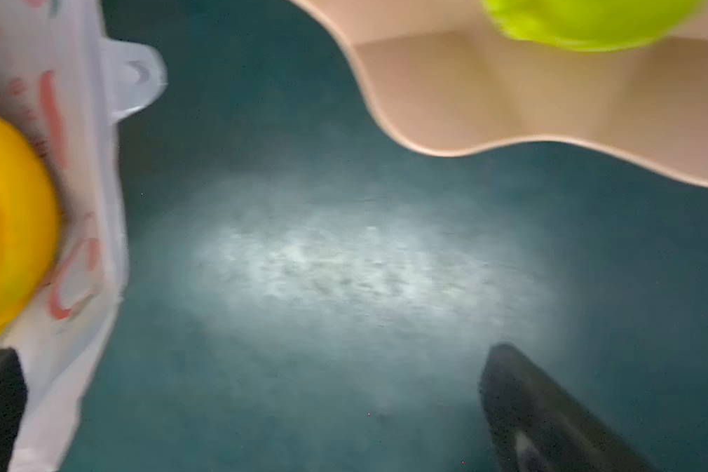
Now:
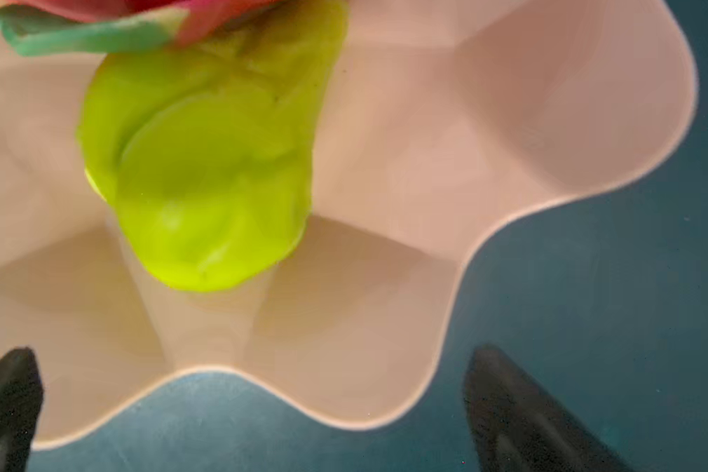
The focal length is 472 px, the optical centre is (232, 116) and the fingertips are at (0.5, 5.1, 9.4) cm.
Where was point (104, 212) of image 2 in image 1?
[473, 15]
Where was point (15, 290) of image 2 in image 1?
[400, 61]
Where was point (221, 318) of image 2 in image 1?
[577, 102]
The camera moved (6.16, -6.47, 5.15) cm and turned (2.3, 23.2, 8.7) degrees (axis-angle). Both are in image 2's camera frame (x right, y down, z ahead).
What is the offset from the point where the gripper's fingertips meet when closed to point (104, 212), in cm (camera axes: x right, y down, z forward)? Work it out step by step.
Same point in image 1: (473, 15)
Lens distortion: small, but non-square pixels can throw off triangulation
Depth ≈ 17.4 cm
Right of the camera ≈ -4.7 cm
Down from the camera ≈ 3.3 cm
From the fingertips = (right, down, depth) - fingertips = (-4.7, 3.3, 17.4) - (0.5, 5.1, 9.4) = (-5.2, -1.8, 8.0) cm
Between the fingers? no
